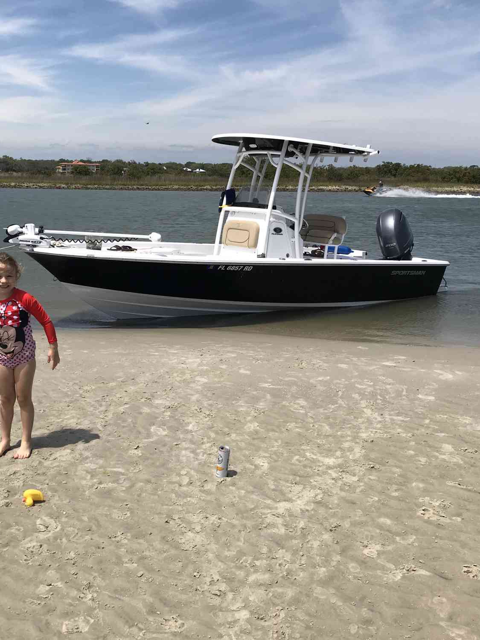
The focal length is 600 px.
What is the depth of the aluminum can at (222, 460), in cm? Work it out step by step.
Endpoints: (224, 445), (221, 478)
Actual size ≈ 24.5 cm
Size in the image = √((224 − 221)² + (478 − 445)²) = 33 px
Distance = focal length × actual size ÷ size in the image = 600 × 24.5 ÷ 33 = 445.5 cm
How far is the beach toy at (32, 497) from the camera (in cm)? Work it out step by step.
Endpoints: (22, 498), (44, 498)
Actual size ≈ 15.2 cm
Size in the image = 44 − 22 = 22 px
Distance = focal length × actual size ÷ size in the image = 600 × 15.2 ÷ 22 = 414.5 cm
